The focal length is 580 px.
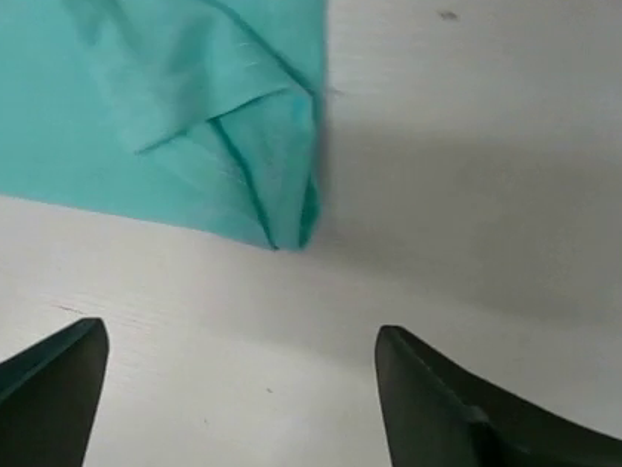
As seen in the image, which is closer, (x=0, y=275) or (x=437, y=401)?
(x=437, y=401)

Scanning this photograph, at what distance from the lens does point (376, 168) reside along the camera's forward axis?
0.615ft

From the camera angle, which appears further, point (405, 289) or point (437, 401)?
point (405, 289)

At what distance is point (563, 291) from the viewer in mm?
194

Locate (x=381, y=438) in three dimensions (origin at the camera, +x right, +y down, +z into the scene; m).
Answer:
(0.031, 0.092, 0.257)

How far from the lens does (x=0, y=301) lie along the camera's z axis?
281 millimetres

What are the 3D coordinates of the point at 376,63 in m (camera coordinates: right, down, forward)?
(0.018, -0.048, 0.170)

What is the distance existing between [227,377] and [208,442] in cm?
5.7

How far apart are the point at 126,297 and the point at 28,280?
0.054 meters

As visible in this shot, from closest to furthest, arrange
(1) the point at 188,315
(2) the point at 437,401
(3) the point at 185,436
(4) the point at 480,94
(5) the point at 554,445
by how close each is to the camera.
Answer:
(5) the point at 554,445, (2) the point at 437,401, (4) the point at 480,94, (1) the point at 188,315, (3) the point at 185,436

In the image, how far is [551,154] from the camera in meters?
0.171

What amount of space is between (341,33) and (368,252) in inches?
2.93

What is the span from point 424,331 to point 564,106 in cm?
9.3

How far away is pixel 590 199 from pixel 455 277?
48 millimetres

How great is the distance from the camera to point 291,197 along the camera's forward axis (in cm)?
20.1

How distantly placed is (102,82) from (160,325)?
111 millimetres

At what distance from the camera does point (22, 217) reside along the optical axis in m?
0.244

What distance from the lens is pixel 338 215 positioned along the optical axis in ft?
0.659

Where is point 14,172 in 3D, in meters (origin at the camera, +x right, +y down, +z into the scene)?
(-0.122, -0.025, 0.231)

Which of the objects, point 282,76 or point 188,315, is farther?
point 188,315

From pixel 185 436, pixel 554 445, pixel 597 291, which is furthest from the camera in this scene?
pixel 185 436

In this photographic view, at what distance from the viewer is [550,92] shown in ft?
0.534

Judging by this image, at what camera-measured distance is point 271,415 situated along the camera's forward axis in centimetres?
27.0
